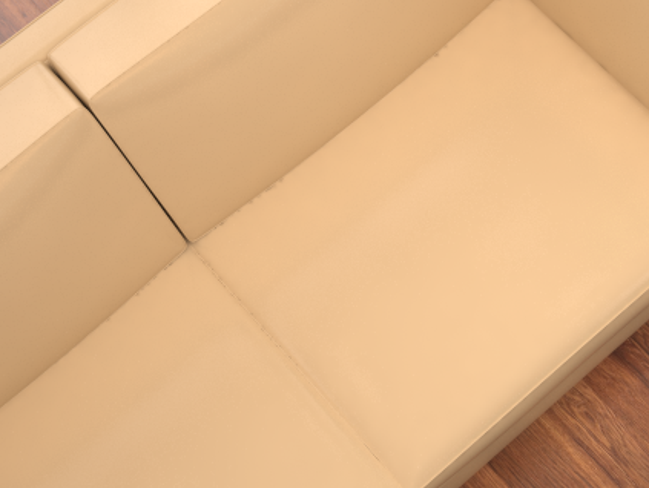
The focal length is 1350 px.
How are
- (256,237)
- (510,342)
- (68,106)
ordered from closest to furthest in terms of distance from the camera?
(68,106), (510,342), (256,237)

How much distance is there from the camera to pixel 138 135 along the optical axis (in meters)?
2.09

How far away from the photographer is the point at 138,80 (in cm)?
202

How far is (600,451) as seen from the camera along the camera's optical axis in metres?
2.54

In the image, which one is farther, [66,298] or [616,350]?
[616,350]

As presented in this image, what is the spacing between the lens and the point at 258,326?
232cm

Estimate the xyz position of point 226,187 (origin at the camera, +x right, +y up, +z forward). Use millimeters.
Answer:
(-162, 93, 2297)

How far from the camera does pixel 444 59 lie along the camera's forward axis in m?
2.43

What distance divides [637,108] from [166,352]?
91 centimetres

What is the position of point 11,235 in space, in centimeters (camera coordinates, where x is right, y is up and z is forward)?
(-45, 1, 203)

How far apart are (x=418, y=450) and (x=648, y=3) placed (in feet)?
2.65

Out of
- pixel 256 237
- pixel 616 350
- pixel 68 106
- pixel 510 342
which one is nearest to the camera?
pixel 68 106

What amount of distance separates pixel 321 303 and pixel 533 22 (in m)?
0.64

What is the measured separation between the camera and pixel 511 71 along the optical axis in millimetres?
2394

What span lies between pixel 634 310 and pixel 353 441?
52 centimetres

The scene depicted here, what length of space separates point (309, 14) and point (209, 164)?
0.99ft

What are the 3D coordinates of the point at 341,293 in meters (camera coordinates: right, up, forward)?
(0.03, -0.08, 2.29)

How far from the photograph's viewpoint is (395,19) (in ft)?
7.38

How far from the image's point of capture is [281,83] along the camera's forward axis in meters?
2.18

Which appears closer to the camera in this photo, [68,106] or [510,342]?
[68,106]

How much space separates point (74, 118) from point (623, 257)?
0.91 metres

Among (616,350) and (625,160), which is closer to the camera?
(625,160)

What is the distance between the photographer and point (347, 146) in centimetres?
239
